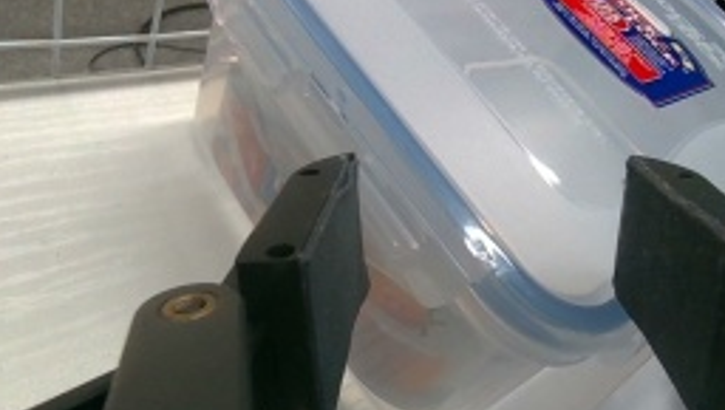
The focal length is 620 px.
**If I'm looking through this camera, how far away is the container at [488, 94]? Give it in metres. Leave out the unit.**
0.136

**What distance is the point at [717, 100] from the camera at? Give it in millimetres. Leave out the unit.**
183

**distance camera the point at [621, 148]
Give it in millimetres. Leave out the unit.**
145

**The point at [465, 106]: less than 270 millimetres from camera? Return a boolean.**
true

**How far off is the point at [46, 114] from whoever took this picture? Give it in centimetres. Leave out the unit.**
17.4

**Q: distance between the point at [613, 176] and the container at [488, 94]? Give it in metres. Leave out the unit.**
0.035

